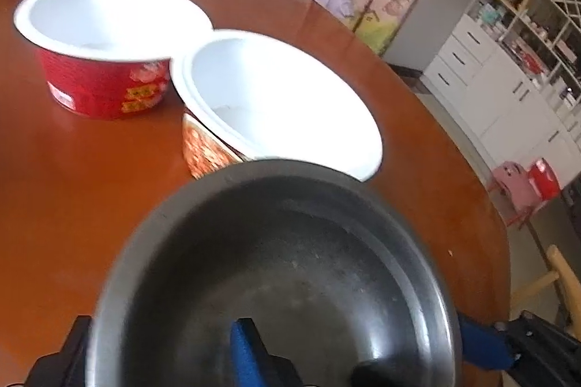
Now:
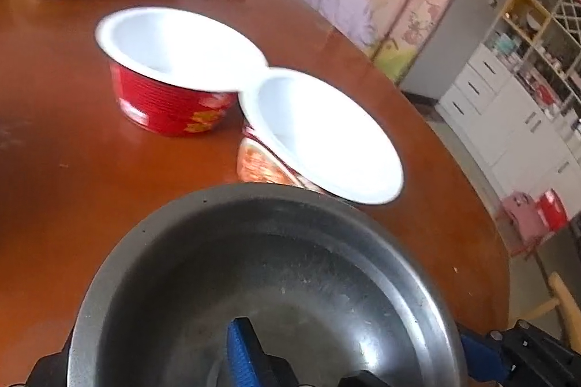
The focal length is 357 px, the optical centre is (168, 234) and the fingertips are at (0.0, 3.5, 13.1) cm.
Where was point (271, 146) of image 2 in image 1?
[206, 121]
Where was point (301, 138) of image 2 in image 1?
[262, 112]
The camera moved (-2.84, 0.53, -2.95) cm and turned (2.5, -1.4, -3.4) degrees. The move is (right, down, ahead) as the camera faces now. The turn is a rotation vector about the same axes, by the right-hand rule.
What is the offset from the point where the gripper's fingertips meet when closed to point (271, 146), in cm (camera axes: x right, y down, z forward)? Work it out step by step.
Match in image 1: (206, 121)
Lens distortion: small
Without the rotation = (206, 121) rotated by (-2.5, 1.4, 3.4) degrees = (220, 140)
Shift in x = 220 − 271 = -51 px
Pixels from centre = 220 − 168 = 52 px
Depth = (focal length × move right − pixels from centre × move ahead) / shift = (357 × (-2.84) − 52 × (-2.95)) / (-51) = (-1013.88 − (-153.4)) / (-51) = -860.48 / (-51) = 16.9 cm
Right of the camera ≈ 5.1 cm
Down from the camera ≈ -4.4 cm
From the fingertips = (right, down, depth) − fingertips = (5.1, -4.4, 16.9) − (0.0, 3.5, 13.1) = (5.1, -7.9, 3.8) cm
Between the fingers? no
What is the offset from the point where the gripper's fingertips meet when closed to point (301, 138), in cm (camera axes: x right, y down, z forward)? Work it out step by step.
Match in image 1: (262, 112)
Lens distortion: too large to triangulate
Depth by eye ≈ 23.8 cm
Right of the camera ≈ 9.6 cm
Down from the camera ≈ -6.9 cm
From the fingertips = (right, down, depth) − fingertips = (9.6, -6.9, 23.8) − (0.0, 3.5, 13.1) = (9.6, -10.4, 10.7) cm
Between the fingers? no
